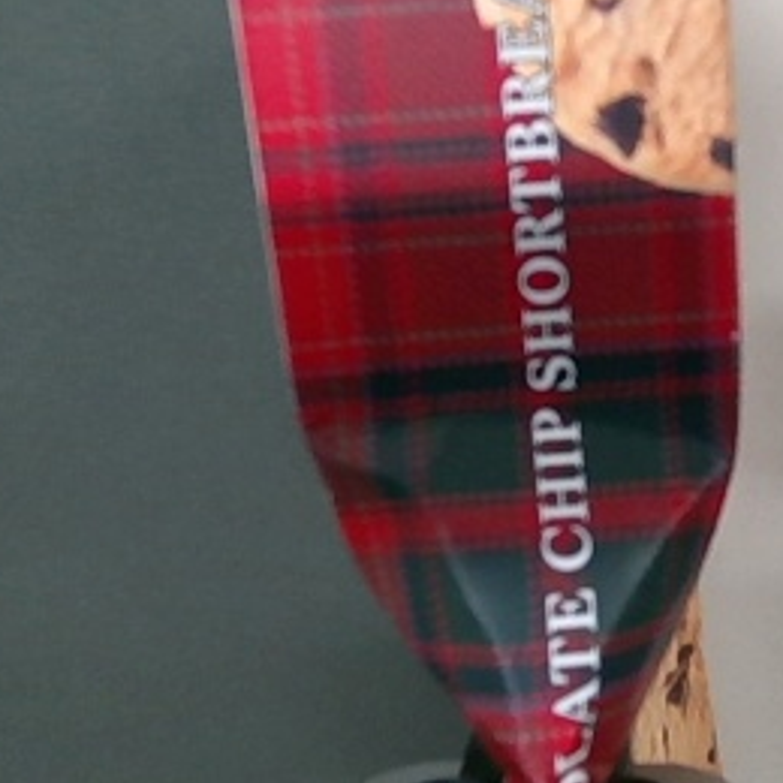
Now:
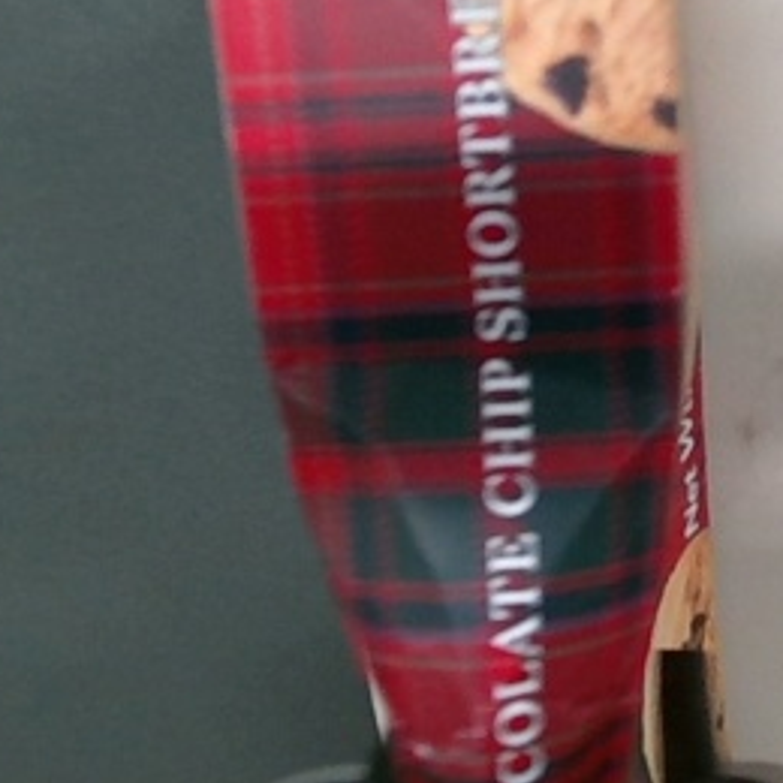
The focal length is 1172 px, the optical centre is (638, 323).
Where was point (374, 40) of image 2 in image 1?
moved
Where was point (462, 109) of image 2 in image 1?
moved
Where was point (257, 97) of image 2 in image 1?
moved
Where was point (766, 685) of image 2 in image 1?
out of view
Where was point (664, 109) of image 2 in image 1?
moved
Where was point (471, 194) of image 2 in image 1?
moved
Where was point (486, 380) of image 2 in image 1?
moved
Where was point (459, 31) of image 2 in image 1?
moved
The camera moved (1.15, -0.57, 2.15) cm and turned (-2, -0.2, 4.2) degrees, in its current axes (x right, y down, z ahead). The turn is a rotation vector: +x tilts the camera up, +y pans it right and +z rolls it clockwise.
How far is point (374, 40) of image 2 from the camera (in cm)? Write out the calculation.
In image 1: it moved, so can't triangulate
Estimated depth: about 9.8 cm
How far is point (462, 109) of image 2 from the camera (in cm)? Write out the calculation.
In image 1: it moved, so can't triangulate
Estimated depth: about 10.0 cm
